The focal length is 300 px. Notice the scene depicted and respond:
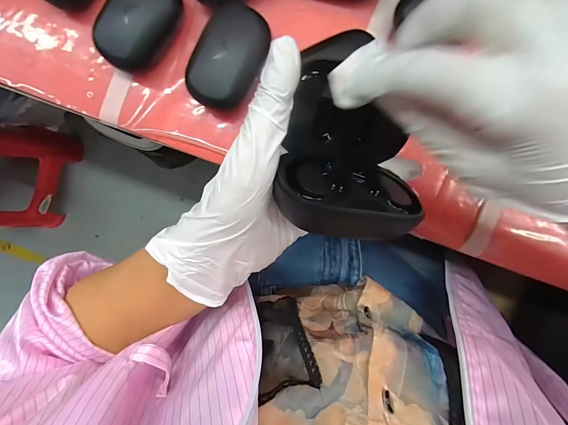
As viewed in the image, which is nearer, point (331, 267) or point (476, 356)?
point (476, 356)

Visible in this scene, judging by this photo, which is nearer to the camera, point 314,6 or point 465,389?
point 465,389

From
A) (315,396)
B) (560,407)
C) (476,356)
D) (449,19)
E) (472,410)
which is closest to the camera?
(449,19)

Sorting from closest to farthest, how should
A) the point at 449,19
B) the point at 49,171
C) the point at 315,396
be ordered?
the point at 449,19 → the point at 315,396 → the point at 49,171

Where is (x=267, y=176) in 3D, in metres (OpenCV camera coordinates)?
(-0.009, -0.019, 0.157)

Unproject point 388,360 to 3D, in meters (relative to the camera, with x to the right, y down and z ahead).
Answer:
(0.061, 0.088, 0.182)

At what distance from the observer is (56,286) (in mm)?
223

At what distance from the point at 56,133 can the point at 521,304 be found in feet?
4.608

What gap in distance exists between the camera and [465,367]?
19.7 cm

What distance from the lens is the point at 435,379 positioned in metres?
0.183

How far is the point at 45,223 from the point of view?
43.37 inches

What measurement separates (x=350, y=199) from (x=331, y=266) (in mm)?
183

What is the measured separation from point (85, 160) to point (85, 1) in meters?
1.015

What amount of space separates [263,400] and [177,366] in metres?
0.087

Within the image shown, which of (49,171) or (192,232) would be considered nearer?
(192,232)

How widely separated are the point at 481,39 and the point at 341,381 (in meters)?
0.164

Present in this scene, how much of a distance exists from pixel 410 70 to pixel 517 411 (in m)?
0.189

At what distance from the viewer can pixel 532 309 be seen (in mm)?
477

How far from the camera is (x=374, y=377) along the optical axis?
0.571ft

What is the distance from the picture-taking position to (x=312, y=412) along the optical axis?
0.149 metres

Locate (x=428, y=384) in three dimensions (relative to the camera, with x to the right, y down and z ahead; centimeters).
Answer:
(8.3, 10.0, 17.9)

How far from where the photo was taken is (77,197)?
1158 mm

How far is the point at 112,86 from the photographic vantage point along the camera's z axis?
0.941 feet
